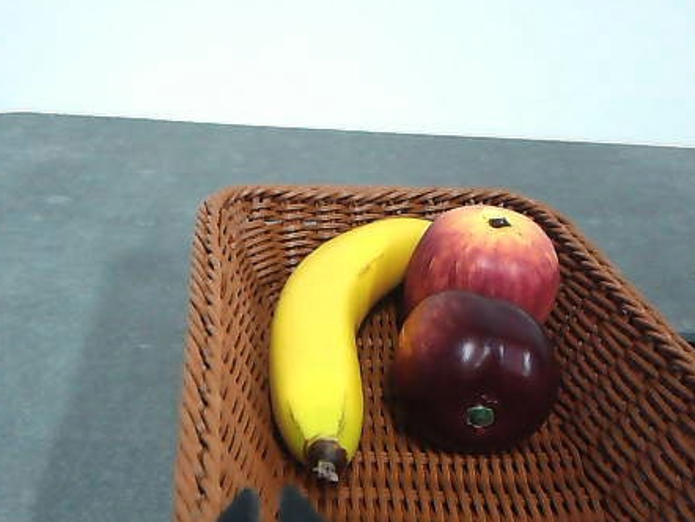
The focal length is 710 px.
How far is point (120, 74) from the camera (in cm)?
67.5
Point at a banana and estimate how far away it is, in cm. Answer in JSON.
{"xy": [329, 293], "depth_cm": 32.8}
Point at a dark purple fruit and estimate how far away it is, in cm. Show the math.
Pixel: (475, 368)
Opposite edges: (395, 357), (556, 391)
Apparent size = sqrt((556 - 395)**2 + (391 - 357)**2) = 165 px
Real size ~ 6.3 cm
Depth = focal length * real size / apparent size = 710 * 6.3 / 165 = 27.1 cm
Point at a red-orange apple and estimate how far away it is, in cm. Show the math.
Pixel: (486, 250)
Opposite edges: (410, 258), (558, 265)
Apparent size = sqrt((558 - 410)**2 + (265 - 258)**2) = 148 px
Real size ~ 6.7 cm
Depth = focal length * real size / apparent size = 710 * 6.7 / 148 = 32.1 cm
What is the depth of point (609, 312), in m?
0.317
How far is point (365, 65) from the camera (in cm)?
67.6
